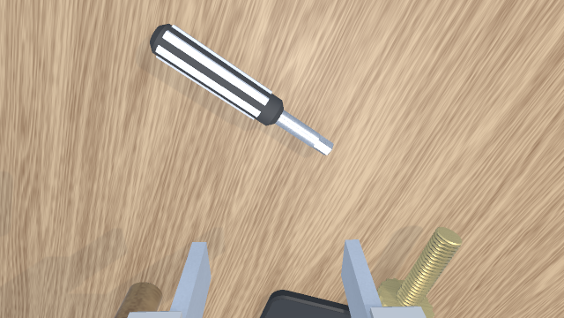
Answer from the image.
Less than 11 cm between the lens and the surface at x=296, y=169?
1) Yes
2) No
2

Estimate depth: the bolt located at x=421, y=274.
1) 4.6 cm
2) 20.2 cm
3) 9.6 cm
2

Say the depth of the screwdriver located at x=229, y=83.
1) 15.4 cm
2) 24.2 cm
3) 9.9 cm
1

I wonder if the surface at x=435, y=97 is further away from the camera than the surface at x=368, y=228.
1) No
2) Yes
1

Please tell me the depth of the surface at x=367, y=90 as seen from the camera.
1) 4.8 cm
2) 9.1 cm
3) 32.5 cm
4) 17.2 cm
4

Find the depth of the surface at x=374, y=213.
1) 39.9 cm
2) 76.1 cm
3) 20.9 cm
3

Estimate depth: the surface at x=493, y=302.
1) 11.5 cm
2) 24.7 cm
3) 5.3 cm
2

Looking at this photo, what's the depth of the surface at x=419, y=79?
1) 16.9 cm
2) 26.5 cm
1

